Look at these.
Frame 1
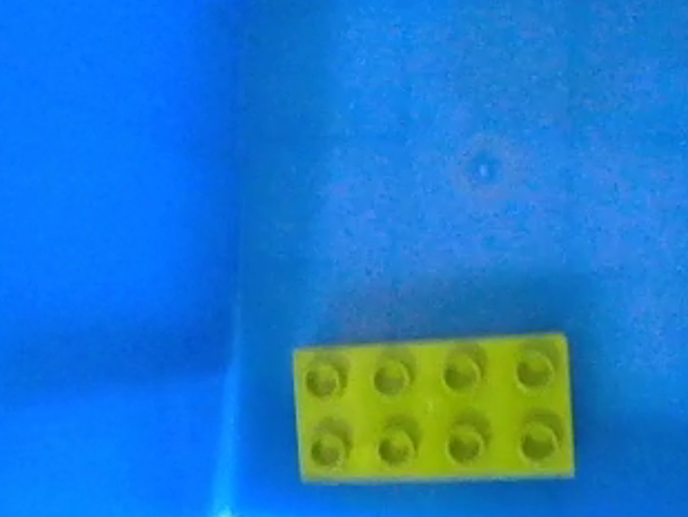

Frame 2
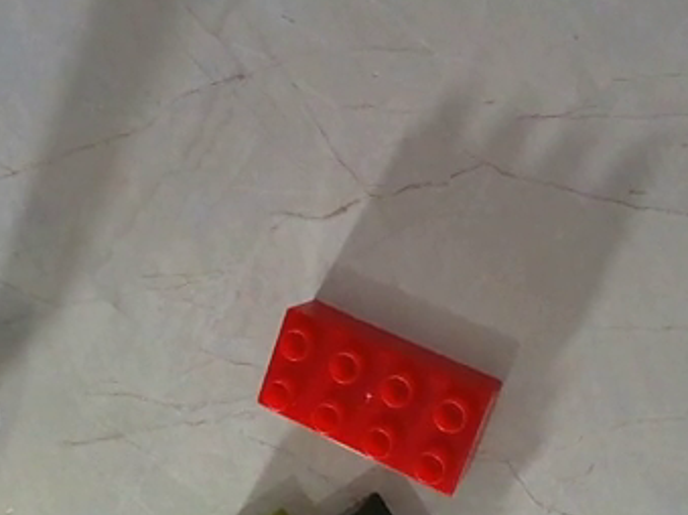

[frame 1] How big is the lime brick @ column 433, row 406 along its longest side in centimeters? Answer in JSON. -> {"answer_cm": 6.5}
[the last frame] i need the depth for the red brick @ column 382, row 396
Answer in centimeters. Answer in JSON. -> {"answer_cm": 21.9}
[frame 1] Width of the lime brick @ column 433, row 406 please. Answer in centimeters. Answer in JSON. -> {"answer_cm": 3.3}
